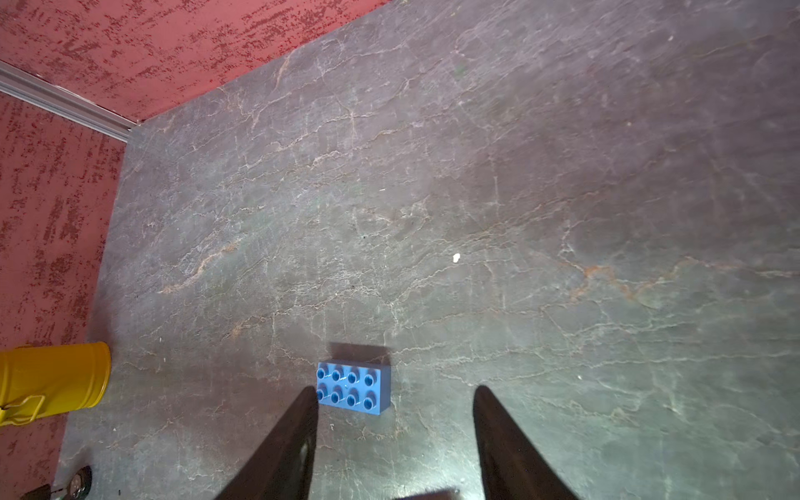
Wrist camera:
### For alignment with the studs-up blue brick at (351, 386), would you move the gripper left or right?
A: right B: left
B

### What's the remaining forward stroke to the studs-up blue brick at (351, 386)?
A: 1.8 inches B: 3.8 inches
B

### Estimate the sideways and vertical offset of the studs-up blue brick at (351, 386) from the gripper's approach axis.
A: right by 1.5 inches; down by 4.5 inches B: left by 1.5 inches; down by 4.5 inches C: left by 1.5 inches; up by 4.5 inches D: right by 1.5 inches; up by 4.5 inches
B

